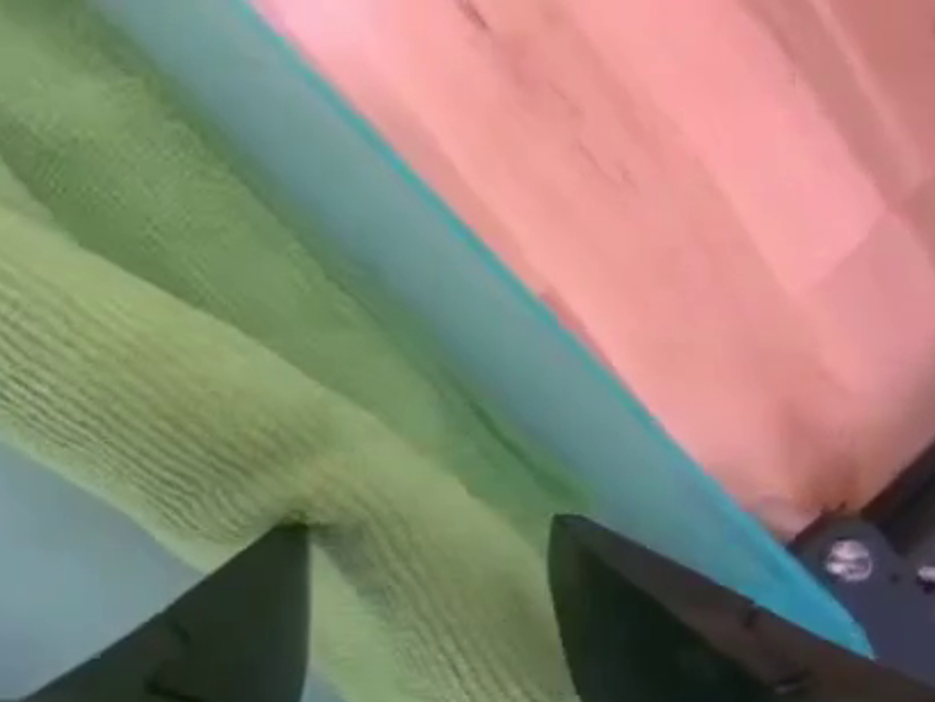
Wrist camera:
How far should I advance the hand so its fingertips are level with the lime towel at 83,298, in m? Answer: 0.011 m
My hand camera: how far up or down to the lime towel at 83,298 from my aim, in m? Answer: up: 0.034 m
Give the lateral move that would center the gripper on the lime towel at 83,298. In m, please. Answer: left: 0.051 m
